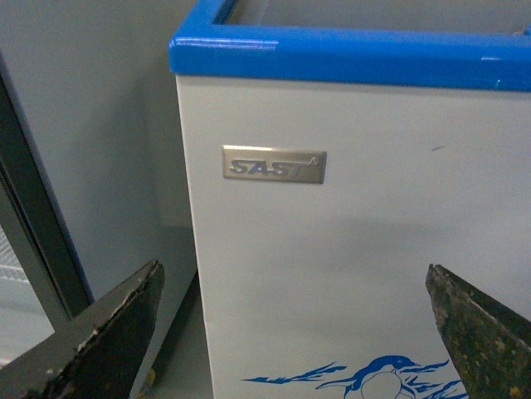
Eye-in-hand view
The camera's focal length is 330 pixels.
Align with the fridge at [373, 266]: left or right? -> Confirmed: right.
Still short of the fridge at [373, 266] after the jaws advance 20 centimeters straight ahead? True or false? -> false
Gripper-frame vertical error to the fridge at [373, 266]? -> You'd move 10.9 centimeters down.
